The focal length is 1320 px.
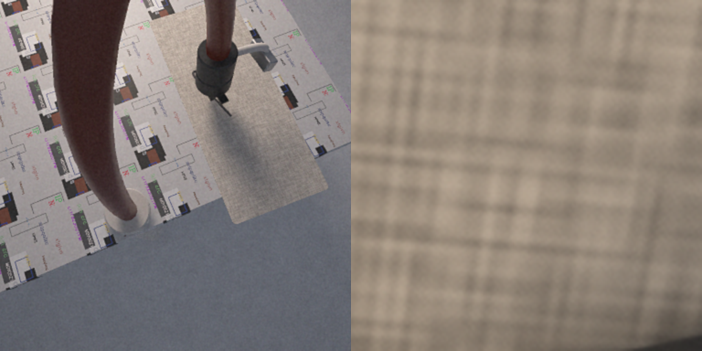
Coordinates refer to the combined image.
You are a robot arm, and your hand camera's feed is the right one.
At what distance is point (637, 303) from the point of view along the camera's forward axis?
0.122 meters

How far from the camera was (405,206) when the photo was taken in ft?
0.382

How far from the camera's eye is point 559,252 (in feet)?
0.393

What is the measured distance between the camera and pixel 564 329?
0.402 ft
